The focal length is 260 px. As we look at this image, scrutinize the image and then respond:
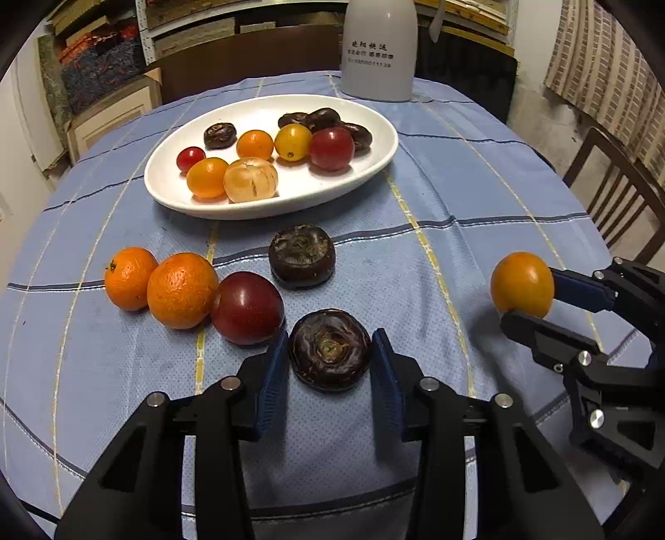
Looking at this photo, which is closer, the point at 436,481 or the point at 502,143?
the point at 436,481

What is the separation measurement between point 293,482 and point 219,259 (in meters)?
0.15

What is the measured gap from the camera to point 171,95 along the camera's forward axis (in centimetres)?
78.3

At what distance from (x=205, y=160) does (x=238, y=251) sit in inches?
3.30

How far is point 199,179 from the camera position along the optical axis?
6.81 inches

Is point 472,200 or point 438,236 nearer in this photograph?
point 438,236

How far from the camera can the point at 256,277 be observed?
0.421ft

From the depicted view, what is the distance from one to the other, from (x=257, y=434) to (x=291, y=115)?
295 millimetres

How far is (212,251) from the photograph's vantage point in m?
0.18

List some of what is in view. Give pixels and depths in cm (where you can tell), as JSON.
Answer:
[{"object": "dark water chestnut", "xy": [330, 349]}, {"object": "white oval plate", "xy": [374, 165]}, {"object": "dark red tomato", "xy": [247, 308], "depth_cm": 11.7}, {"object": "worktop", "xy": [477, 199], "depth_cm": 21.3}, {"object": "peeled mandarin", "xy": [250, 179], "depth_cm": 16.1}]

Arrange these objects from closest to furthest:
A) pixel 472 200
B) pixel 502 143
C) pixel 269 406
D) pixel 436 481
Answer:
pixel 436 481
pixel 269 406
pixel 472 200
pixel 502 143

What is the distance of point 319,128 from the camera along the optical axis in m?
0.22

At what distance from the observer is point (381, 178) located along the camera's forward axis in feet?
0.74

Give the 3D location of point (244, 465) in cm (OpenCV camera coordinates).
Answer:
(-4.3, 9.7, 9.7)

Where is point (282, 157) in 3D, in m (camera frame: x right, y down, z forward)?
(-0.043, -0.106, 0.214)

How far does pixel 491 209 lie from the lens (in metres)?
0.21

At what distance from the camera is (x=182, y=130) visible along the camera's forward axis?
0.24 metres

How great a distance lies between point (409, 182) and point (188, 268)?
0.651ft
